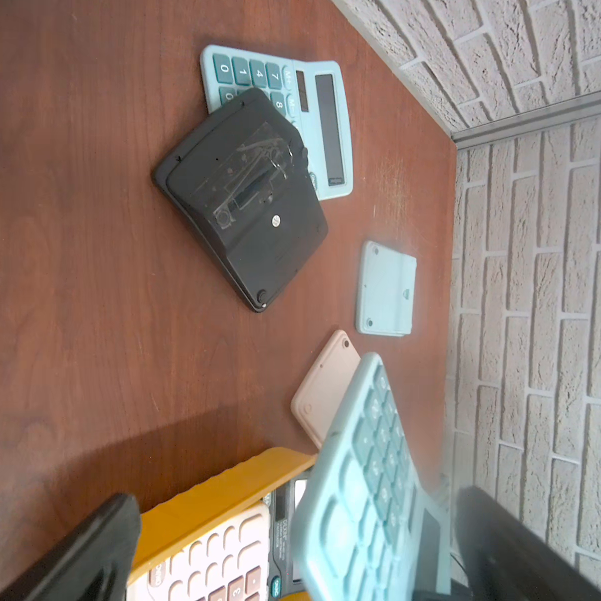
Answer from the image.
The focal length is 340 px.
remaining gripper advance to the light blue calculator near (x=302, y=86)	12.4 inches
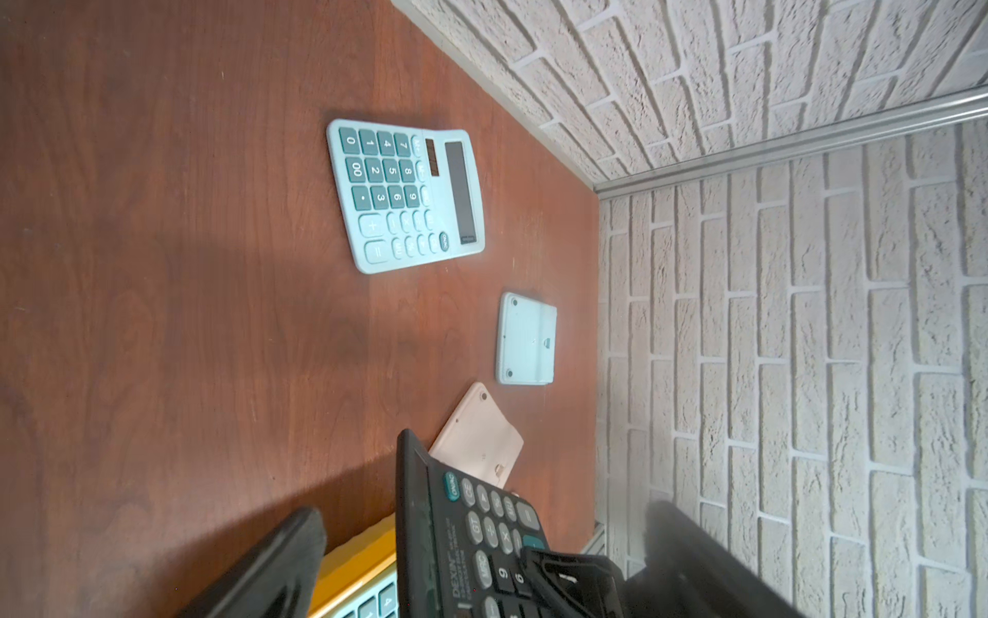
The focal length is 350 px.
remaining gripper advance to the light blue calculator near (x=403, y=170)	11.3 inches
